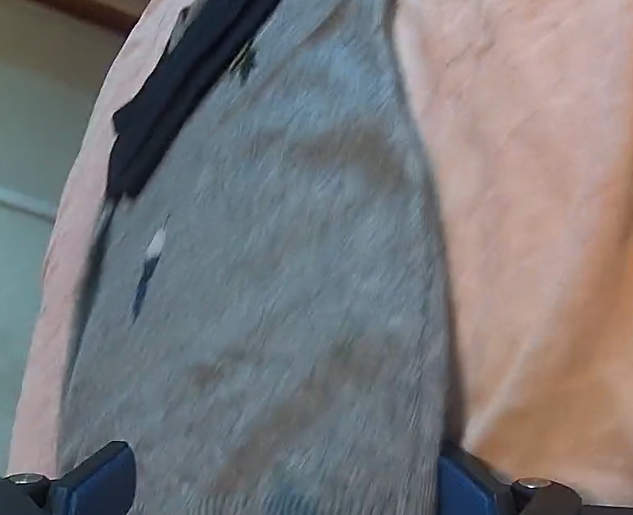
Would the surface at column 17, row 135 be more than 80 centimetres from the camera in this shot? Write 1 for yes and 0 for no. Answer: 1
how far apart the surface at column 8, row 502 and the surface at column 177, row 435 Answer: 19.8 centimetres
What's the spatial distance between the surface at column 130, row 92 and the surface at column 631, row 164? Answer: 73.9 centimetres
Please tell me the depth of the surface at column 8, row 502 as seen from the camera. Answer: 8.0 centimetres
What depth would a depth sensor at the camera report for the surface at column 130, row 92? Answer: 76.0 centimetres
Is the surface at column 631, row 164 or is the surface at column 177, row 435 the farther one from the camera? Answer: the surface at column 177, row 435
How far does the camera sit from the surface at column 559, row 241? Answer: 13.5 centimetres
